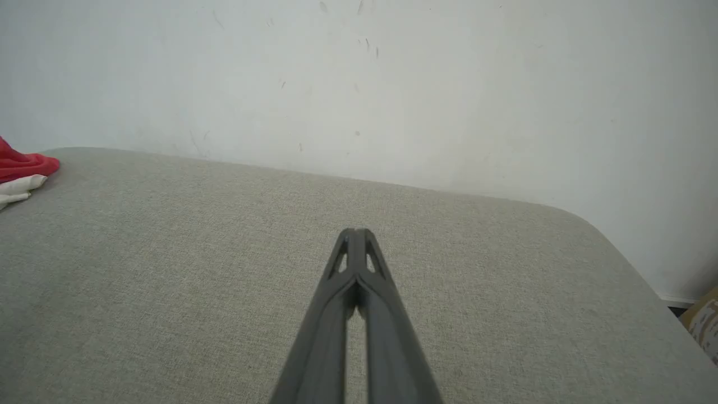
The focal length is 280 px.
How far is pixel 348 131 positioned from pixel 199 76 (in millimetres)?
327

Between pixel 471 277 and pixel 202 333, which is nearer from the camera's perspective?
pixel 202 333

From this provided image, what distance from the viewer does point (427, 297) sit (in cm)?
27.5

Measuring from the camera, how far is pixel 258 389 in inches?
7.94

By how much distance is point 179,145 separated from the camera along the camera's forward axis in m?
0.67

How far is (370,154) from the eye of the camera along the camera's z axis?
1.969ft

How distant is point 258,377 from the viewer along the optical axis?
0.21m

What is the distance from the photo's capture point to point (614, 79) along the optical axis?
1.487ft

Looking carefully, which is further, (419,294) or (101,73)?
(101,73)

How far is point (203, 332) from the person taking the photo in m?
0.23

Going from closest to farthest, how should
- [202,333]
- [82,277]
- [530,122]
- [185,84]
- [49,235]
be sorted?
[202,333] → [82,277] → [49,235] → [530,122] → [185,84]

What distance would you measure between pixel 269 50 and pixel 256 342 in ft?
1.64

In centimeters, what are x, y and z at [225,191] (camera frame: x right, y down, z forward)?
(-19.4, -1.3, 40.8)

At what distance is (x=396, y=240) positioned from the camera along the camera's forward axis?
0.34 m

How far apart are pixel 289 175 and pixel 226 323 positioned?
0.947 feet

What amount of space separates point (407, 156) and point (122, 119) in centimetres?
68.5

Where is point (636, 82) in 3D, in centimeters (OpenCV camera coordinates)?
(47.8, -20.2, 44.9)

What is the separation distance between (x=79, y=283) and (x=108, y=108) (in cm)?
59.0

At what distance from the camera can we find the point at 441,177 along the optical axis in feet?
1.99

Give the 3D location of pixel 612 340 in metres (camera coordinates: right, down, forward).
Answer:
(0.247, 0.136, 0.256)

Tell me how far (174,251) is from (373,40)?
443 mm

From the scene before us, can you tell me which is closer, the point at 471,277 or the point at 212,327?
the point at 212,327

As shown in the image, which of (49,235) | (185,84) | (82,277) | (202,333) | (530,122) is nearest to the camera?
(202,333)
